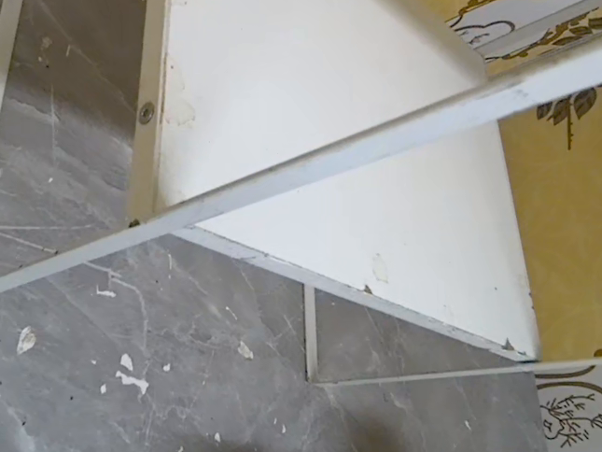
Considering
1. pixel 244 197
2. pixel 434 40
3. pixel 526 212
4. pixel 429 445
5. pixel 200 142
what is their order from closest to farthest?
pixel 244 197 → pixel 200 142 → pixel 434 40 → pixel 429 445 → pixel 526 212

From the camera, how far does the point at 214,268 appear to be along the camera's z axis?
1.441ft

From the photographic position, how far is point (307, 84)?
10.97 inches

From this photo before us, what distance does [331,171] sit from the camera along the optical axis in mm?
158

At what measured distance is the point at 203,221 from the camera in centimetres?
20.8

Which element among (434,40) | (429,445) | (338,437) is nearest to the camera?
(434,40)

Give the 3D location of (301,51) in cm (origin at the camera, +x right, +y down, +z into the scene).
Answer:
(-0.1, -7.4, 28.2)

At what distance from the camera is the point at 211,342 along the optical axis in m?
0.422

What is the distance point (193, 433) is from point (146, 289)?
86 millimetres

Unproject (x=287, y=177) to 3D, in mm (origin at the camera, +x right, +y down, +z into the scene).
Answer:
(-4, -12, 161)

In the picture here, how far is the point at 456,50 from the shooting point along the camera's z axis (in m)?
0.437

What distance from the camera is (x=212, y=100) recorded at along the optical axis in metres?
0.225

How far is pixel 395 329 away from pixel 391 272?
32.1cm

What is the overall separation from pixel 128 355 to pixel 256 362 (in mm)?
112

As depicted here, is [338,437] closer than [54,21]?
No

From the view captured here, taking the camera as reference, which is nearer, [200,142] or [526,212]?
[200,142]

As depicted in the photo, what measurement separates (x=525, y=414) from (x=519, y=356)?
0.423 m

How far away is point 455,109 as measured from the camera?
0.135m

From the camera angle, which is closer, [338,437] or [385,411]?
[338,437]

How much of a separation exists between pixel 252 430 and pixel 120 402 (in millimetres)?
110

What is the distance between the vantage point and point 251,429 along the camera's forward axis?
43.5 centimetres

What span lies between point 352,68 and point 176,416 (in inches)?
8.58

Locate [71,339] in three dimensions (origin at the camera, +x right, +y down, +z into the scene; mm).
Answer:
(-127, 59, 337)
